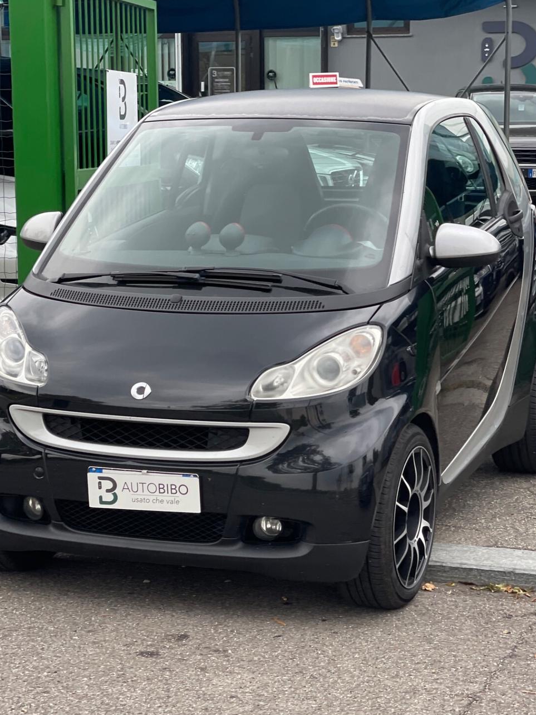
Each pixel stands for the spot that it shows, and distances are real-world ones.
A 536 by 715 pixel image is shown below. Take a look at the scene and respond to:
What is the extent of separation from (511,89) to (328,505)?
15389mm

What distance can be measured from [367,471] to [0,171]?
7.34 metres

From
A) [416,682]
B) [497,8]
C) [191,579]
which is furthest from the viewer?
[497,8]

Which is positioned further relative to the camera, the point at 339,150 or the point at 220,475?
the point at 339,150

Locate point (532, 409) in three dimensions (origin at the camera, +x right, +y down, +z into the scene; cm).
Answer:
(114, 22, 549)

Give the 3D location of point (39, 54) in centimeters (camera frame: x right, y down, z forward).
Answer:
(-123, -163, 686)

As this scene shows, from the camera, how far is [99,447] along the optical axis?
393cm

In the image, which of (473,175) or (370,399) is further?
(473,175)

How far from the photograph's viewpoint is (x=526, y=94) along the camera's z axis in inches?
725

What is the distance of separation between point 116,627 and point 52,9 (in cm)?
397

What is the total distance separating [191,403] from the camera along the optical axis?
3.85m

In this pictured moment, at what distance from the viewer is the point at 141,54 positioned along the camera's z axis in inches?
321

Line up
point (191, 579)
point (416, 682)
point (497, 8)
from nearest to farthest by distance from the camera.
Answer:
point (416, 682) → point (191, 579) → point (497, 8)

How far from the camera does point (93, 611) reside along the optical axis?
164 inches

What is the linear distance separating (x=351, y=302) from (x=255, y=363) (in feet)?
1.40

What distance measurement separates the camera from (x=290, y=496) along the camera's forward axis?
3789mm

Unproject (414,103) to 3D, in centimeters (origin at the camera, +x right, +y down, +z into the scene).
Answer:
(57, -97, 491)

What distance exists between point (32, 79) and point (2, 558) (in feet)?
11.1

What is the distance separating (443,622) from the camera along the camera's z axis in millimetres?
4087

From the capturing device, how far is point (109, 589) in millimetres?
4367

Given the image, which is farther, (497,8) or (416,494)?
(497,8)

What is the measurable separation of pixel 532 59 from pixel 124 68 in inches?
696

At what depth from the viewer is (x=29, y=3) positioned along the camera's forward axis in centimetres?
681
